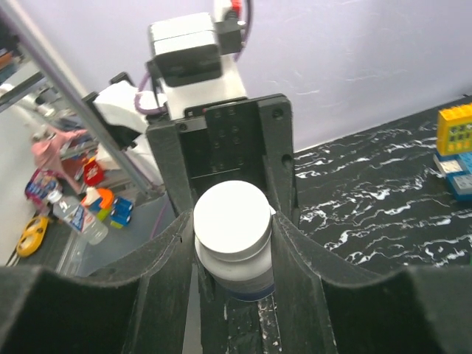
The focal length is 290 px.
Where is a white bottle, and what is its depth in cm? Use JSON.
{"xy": [68, 208], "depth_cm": 78.5}
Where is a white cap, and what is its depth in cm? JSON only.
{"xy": [54, 195], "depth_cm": 77.4}
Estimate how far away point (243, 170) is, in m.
0.231
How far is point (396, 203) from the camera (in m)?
0.623
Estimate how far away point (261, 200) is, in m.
0.144
